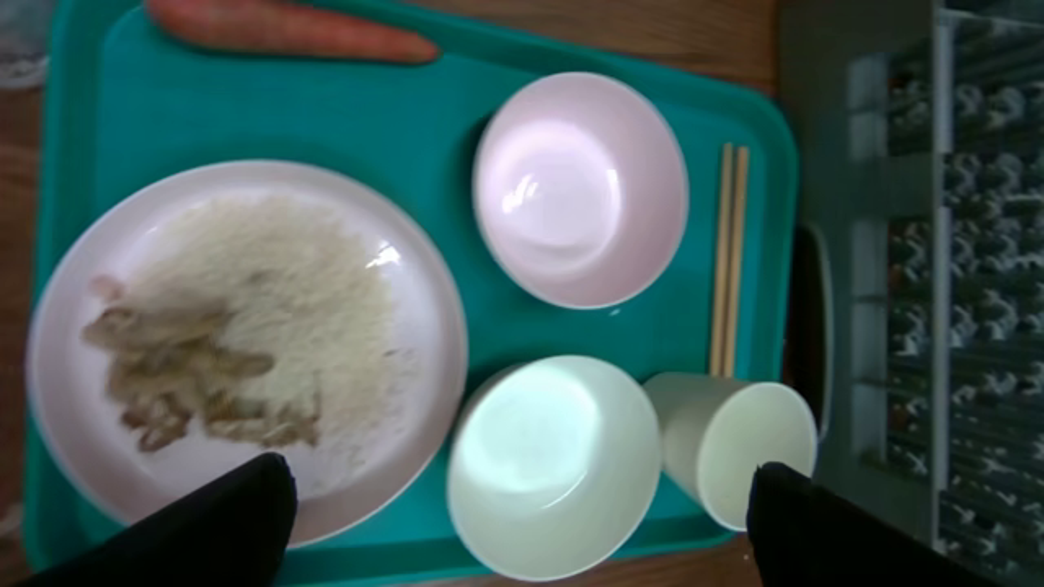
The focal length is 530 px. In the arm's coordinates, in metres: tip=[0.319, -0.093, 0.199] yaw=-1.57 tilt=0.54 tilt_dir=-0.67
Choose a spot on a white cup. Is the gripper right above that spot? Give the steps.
White cup: pixel (738, 424)
Spot straight below the gripper: (392, 345)
Gap right in the picture ≈ 0.161 m
Gap up in the picture ≈ -0.037 m
Picture right, in the arm's axes = (cos(yaw), sin(yaw)) = (cos(-1.57), sin(-1.57)) = (0.001, -1.000)
Picture up, in the arm's axes = (-sin(yaw), cos(yaw)) = (1.000, 0.001)
Move = gap right × picture right + gap up × picture up = 0.161 × (0.001, -1.000) + (-0.037) × (1.000, 0.001) = (-0.037, -0.161) m
Target = tip + move = (0.319, -0.093) + (-0.037, -0.161) = (0.282, -0.254) m
Distance to move = √((-0.037)² + (-0.161)²) = 0.165 m
Lined up (within 0.02 m)? 0.165 ≥ 0.02, so no
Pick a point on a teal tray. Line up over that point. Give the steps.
Teal tray: pixel (160, 108)
Spot straight below the gripper: (392, 345)
Gap right in the picture ≈ -0.106 m
Gap up in the picture ≈ 0.114 m
Picture right, in the arm's axes = (cos(yaw), sin(yaw)) = (cos(-1.57), sin(-1.57)) = (0.001, -1.000)
Picture up, in the arm's axes = (-sin(yaw), cos(yaw)) = (1.000, 0.001)
Move = gap right × picture right + gap up × picture up = -0.106 × (0.001, -1.000) + 0.114 × (1.000, 0.001) = (0.114, 0.106) m
Target = tip + move = (0.319, -0.093) + (0.114, 0.106) = (0.433, 0.013) m
Distance to move = √(0.114² + 0.106²) = 0.156 m
Already lined up (within 0.02 m)? 0.156 ≥ 0.02, so no
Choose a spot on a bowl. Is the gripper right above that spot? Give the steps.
Bowl: pixel (581, 178)
Spot straight below the gripper: (392, 345)
Gap right in the picture ≈ 0.108 m
Gap up in the picture ≈ 0.094 m
Picture right, in the arm's axes = (cos(yaw), sin(yaw)) = (cos(-1.57), sin(-1.57)) = (0.001, -1.000)
Picture up, in the arm's axes = (-sin(yaw), cos(yaw)) = (1.000, 0.001)
Move = gap right × picture right + gap up × picture up = 0.108 × (0.001, -1.000) + 0.094 × (1.000, 0.001) = (0.094, -0.108) m
Target = tip + move = (0.319, -0.093) + (0.094, -0.108) = (0.413, -0.201) m
Distance to move = √(0.094² + (-0.108)²) = 0.143 m
Lined up (within 0.02 m)? 0.143 ≥ 0.02, so no
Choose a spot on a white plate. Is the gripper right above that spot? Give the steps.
White plate: pixel (132, 481)
Spot straight below the gripper: (392, 345)
Gap right in the picture ≈ -0.117 m
Gap up in the picture ≈ -0.058 m
Picture right, in the arm's axes = (cos(yaw), sin(yaw)) = (cos(-1.57), sin(-1.57)) = (0.001, -1.000)
Picture up, in the arm's axes = (-sin(yaw), cos(yaw)) = (1.000, 0.001)
Move = gap right × picture right + gap up × picture up = -0.117 × (0.001, -1.000) + (-0.058) × (1.000, 0.001) = (-0.058, 0.117) m
Target = tip + move = (0.319, -0.093) + (-0.058, 0.117) = (0.261, 0.024) m
Distance to move = √((-0.058)² + 0.117²) = 0.131 m
Lined up (within 0.02 m)? 0.131 ≥ 0.02, so no
